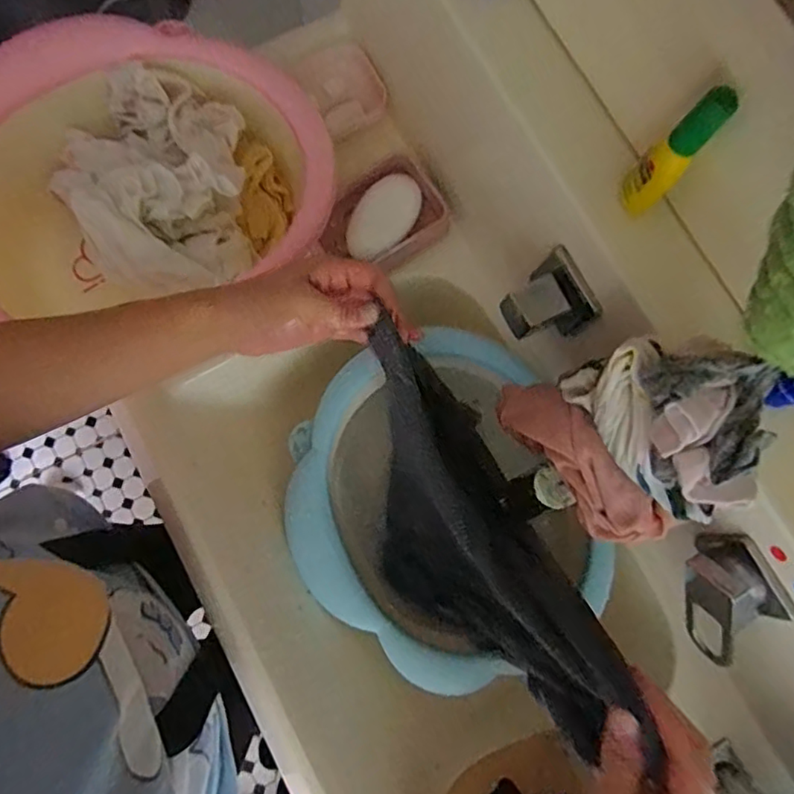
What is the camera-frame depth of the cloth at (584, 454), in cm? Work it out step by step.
Opposite edges: (515, 385), (642, 542)
Real size parallel to the image plane ≈ 14.0 cm
Apparent size = √((642 − 515)² + (542 − 385)²) = 202 px
Focal length ≈ 590 px
Distance = focal length × real size ÷ apparent size = 590 × 14.0 ÷ 202 = 40.9 cm
